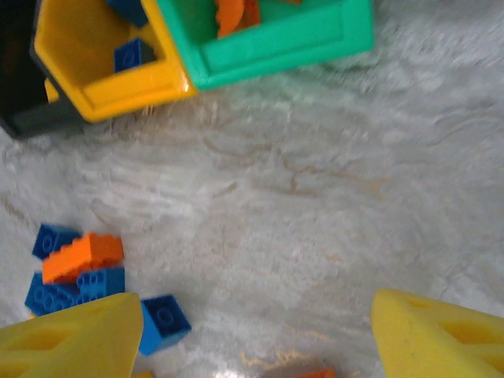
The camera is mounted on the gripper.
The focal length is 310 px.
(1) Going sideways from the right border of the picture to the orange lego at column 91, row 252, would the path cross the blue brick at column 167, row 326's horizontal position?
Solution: Yes
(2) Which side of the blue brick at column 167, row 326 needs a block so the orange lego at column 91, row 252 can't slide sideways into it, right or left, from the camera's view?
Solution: Left
